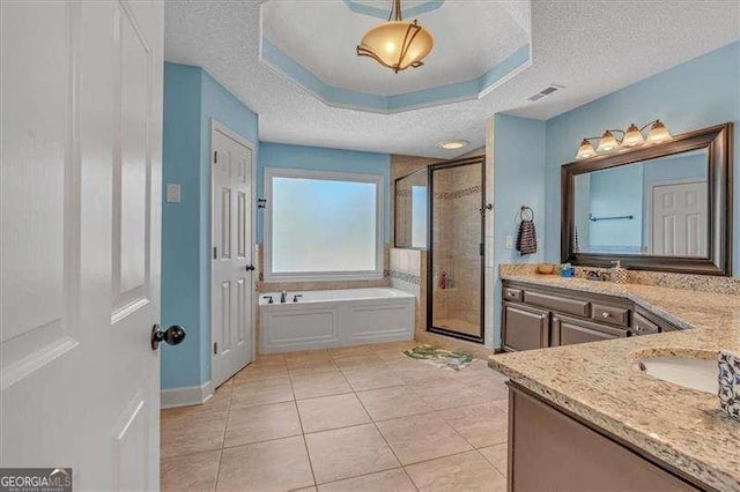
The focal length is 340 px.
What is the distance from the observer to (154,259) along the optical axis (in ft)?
2.89

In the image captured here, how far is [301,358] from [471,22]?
3.15m

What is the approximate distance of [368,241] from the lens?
4684 mm

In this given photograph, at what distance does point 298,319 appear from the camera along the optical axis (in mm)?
3527

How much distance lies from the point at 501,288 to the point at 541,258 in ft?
1.86

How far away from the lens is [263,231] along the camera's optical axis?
4.09 m

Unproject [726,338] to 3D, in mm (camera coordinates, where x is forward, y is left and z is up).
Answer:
(1112, -1174, -306)

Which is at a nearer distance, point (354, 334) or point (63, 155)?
point (63, 155)

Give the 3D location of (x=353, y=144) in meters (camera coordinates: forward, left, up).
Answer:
(4.21, 0.21, 1.26)

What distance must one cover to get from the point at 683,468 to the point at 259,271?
4.02 m

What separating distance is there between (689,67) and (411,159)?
9.74ft

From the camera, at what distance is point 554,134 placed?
334 centimetres

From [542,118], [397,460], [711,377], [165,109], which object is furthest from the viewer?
[542,118]

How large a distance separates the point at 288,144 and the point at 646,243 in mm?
3731

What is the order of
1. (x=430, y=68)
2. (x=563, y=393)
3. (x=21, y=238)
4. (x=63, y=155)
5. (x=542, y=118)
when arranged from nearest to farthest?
(x=21, y=238)
(x=63, y=155)
(x=563, y=393)
(x=430, y=68)
(x=542, y=118)

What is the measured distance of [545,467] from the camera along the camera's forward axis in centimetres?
78

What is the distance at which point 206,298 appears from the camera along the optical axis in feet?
8.25

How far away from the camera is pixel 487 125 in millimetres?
3342

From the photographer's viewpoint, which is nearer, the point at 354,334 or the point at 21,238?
the point at 21,238

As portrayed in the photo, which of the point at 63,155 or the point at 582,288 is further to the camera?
the point at 582,288

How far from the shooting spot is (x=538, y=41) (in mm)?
2070

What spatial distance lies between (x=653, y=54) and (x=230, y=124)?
310 centimetres

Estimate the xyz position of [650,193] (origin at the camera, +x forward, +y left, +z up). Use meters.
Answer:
(2.56, -2.13, 0.40)
